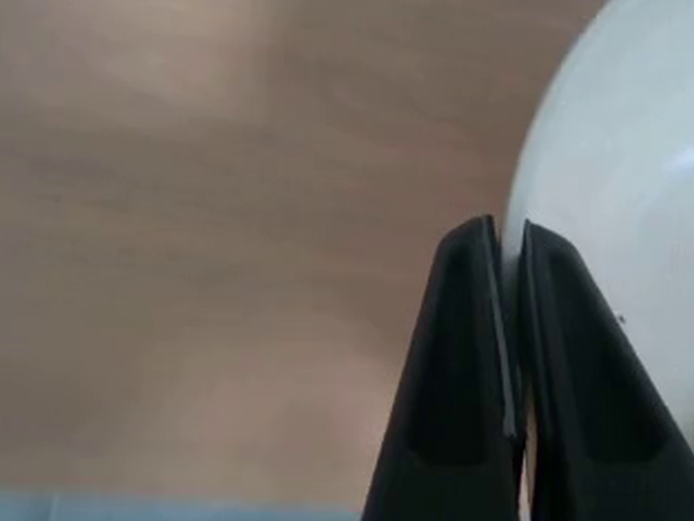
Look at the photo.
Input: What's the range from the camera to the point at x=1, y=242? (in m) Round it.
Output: 0.20 metres
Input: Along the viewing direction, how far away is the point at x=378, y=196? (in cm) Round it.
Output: 21 centimetres
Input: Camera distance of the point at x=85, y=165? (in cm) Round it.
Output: 21 centimetres
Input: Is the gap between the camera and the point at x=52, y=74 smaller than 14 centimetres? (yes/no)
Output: no
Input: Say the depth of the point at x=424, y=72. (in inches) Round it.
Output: 9 inches
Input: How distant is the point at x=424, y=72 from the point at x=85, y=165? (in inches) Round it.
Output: 4 inches
